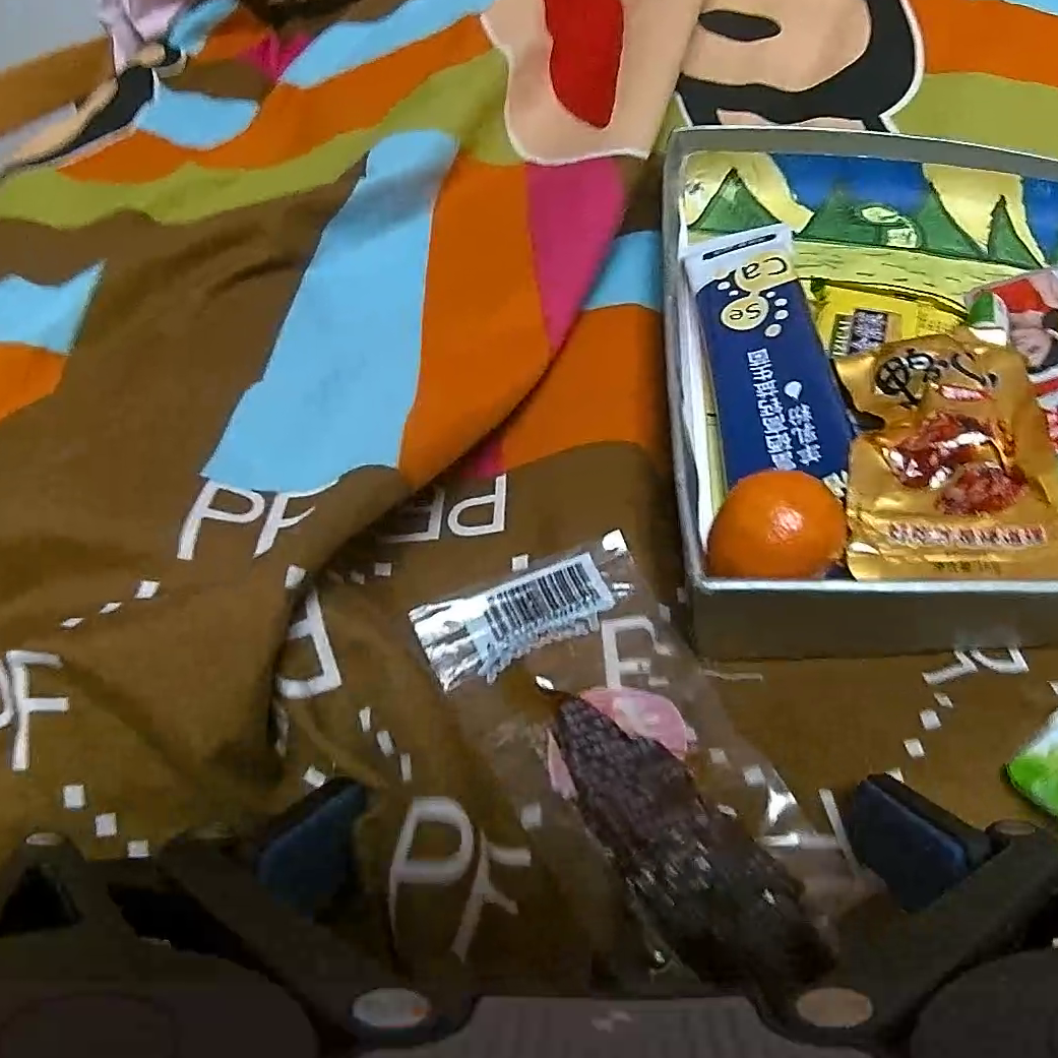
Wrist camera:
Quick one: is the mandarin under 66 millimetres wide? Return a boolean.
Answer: True
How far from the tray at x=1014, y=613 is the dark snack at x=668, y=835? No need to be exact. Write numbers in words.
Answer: Ninety-eight millimetres.
